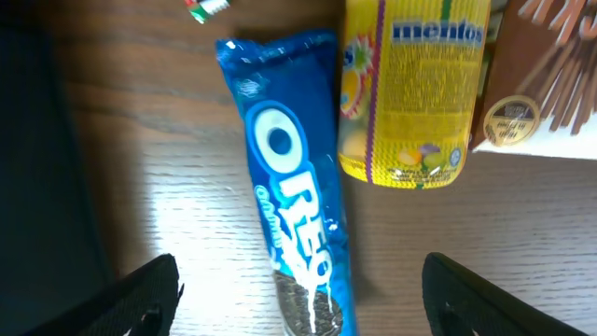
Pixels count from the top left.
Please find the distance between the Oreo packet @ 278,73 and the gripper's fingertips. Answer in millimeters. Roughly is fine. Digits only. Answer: 87
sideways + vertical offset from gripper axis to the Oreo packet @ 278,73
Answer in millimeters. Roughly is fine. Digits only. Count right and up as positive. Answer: -8, 53
